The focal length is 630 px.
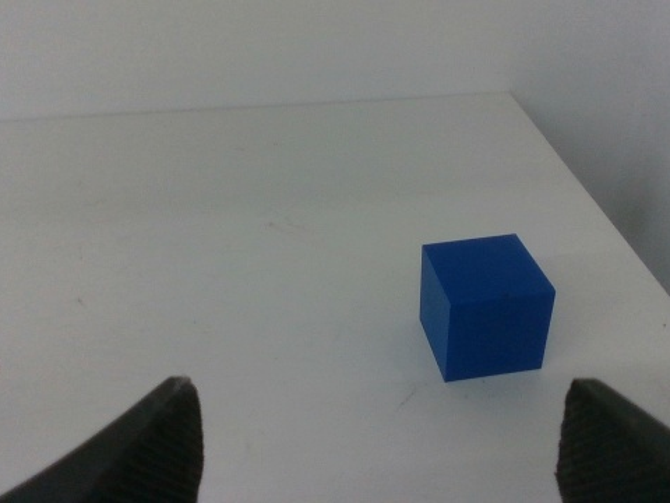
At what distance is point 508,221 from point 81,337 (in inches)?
11.06

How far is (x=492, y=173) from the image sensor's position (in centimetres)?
49.4

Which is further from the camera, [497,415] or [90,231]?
[90,231]

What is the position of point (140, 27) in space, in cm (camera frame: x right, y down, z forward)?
(-17.8, -20.5, 58.3)

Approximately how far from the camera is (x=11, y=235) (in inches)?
17.27

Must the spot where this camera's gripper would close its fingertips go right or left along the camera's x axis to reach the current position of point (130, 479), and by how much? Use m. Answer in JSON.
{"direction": "left", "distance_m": 0.037}

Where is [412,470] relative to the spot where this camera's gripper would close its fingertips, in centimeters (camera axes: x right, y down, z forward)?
(2.4, 6.3, 15.6)

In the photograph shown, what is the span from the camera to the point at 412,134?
22.10 inches

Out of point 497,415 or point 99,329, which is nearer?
point 497,415

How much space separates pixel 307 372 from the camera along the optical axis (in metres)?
0.33

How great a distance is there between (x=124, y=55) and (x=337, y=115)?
0.20 m

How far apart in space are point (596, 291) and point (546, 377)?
8.4 centimetres

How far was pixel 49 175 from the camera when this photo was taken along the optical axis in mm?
511

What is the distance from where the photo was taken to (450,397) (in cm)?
30.8

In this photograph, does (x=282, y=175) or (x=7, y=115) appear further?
(x=7, y=115)

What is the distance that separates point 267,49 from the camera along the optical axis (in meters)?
0.60

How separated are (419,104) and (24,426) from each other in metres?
0.45

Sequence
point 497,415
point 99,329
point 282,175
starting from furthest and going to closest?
point 282,175 > point 99,329 > point 497,415

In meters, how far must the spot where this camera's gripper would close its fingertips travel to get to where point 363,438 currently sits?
0.18

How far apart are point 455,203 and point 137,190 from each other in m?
0.24

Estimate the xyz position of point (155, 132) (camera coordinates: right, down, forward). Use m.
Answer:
(-0.163, -0.109, 0.580)

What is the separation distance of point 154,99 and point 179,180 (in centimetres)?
15.9

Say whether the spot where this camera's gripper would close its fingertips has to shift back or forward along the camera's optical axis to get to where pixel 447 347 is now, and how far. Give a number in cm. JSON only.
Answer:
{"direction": "forward", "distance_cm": 18.2}

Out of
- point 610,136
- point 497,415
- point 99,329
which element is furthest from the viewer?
point 610,136

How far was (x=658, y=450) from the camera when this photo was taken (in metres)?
0.09

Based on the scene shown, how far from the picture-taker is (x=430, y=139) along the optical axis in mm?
552

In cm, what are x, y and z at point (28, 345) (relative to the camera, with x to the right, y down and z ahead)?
(-16.6, 5.1, 34.9)
